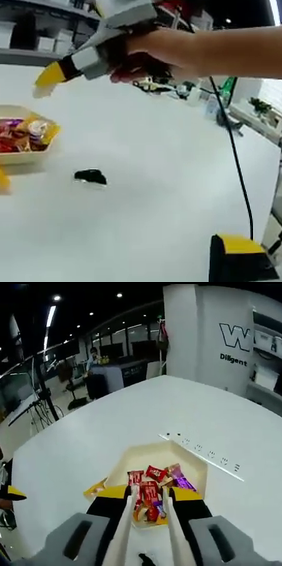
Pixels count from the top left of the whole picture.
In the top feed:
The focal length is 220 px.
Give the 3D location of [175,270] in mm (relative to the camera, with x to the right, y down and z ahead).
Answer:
(54, 163, 246)

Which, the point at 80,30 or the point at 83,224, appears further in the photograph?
the point at 80,30

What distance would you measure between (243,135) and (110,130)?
101.0 centimetres

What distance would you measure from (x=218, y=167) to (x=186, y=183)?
0.667ft

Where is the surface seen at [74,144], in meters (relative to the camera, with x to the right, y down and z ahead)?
(-0.135, 0.008, 0.435)

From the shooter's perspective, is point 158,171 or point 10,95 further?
point 10,95

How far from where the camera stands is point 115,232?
10.59 inches

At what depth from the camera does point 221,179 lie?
55.2 cm

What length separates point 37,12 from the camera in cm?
223.7

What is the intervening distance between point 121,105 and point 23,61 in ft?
7.322

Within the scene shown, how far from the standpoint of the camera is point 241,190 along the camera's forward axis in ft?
1.764

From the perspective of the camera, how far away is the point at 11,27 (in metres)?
1.753

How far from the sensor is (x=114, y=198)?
0.334 metres

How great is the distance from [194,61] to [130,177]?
23.7cm

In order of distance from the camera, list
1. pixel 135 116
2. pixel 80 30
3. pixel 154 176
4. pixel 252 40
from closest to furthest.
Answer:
pixel 252 40 → pixel 154 176 → pixel 135 116 → pixel 80 30

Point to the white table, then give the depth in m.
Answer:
(91, 247), 0.232 m

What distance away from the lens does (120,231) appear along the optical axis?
27.5 centimetres

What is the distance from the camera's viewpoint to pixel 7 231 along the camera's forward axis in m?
0.197
